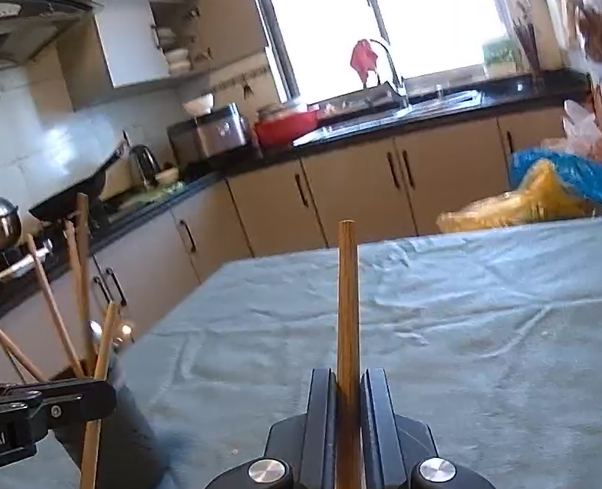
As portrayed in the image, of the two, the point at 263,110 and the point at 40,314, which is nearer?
the point at 40,314

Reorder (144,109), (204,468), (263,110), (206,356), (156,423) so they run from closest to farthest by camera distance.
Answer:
(204,468) < (156,423) < (206,356) < (263,110) < (144,109)

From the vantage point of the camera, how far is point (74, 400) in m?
0.175

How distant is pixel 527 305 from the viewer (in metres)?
0.402

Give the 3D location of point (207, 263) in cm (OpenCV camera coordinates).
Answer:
(-36.2, 7.1, 172.2)

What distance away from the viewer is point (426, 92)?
1885 millimetres

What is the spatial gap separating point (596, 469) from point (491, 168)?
1.370m

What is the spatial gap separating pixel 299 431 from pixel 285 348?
0.390 metres

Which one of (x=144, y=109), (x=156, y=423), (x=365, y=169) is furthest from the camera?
(x=144, y=109)

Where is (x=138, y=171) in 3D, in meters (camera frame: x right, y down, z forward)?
(-0.772, -0.349, 2.036)

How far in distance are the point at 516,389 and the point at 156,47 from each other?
2098 millimetres

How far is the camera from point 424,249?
1.986 ft

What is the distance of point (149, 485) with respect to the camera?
317 mm

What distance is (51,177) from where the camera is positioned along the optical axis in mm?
1700

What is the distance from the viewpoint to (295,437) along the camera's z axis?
0.092 m

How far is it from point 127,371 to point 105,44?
1602mm

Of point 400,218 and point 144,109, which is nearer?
point 400,218

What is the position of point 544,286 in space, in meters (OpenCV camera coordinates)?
(0.252, 0.043, 0.421)

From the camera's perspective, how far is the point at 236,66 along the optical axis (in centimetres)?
225.9

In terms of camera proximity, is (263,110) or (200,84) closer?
(263,110)

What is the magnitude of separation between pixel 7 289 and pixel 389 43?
189.0cm

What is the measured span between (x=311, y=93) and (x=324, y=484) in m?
2.390

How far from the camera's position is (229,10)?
6.986 feet
